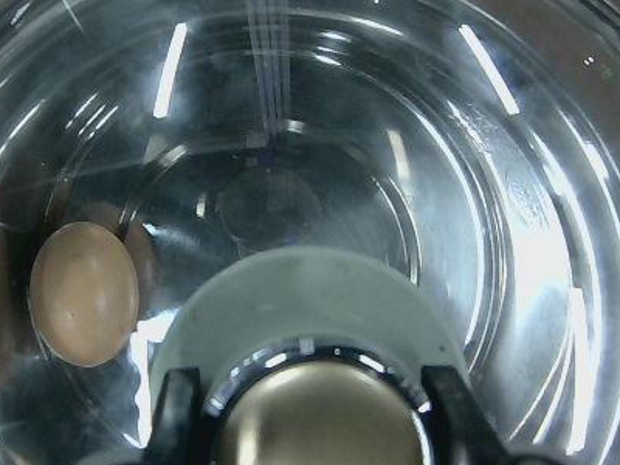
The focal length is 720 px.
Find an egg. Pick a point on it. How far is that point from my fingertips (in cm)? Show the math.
Where the fingertips would meet: at (308, 406), depth ≈ 16.0 cm
Egg: at (82, 282), depth ≈ 27.9 cm
Forward = object depth - fingertip depth = 27.9 - 16.0 = 11.9 cm
Right of the fingertips ≈ -7.9 cm
Down from the fingertips ≈ -0.5 cm
Straight-line distance = sqrt(forward^2 + right^2 + down^2) = sqrt(11.9^2 + (-7.9)^2 + (-0.5)^2) = 14.3 cm
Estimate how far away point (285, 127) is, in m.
0.28
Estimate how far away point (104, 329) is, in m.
0.28
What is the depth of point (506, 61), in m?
0.21
